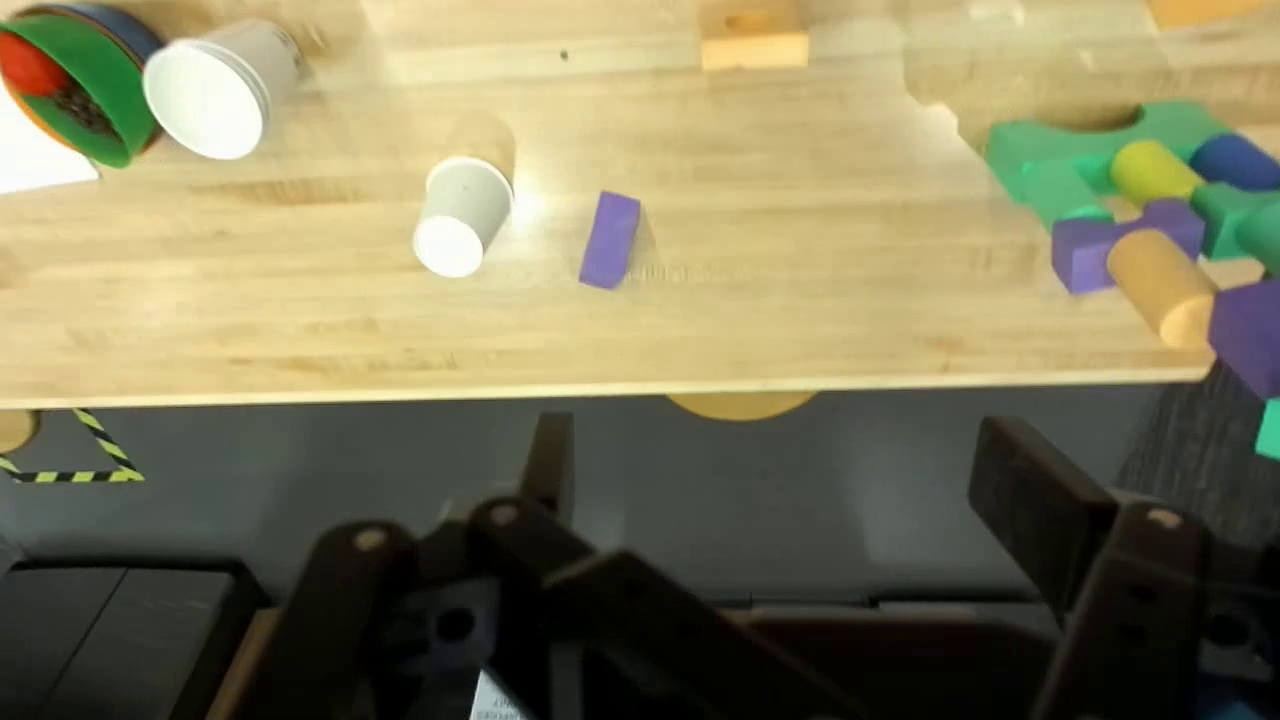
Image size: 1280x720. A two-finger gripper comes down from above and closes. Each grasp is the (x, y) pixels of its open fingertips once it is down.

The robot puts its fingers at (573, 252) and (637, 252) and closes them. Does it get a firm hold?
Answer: Yes

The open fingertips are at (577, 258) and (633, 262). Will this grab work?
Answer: Yes

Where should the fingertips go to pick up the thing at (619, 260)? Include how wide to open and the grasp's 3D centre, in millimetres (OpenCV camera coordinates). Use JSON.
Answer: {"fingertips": [[577, 238], [638, 253]], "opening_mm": 60, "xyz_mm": [-31, -109, 701]}

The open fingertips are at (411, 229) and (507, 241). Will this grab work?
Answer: Yes

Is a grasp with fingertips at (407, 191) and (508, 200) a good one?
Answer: No

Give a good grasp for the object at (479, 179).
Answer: [[412, 203], [502, 245]]

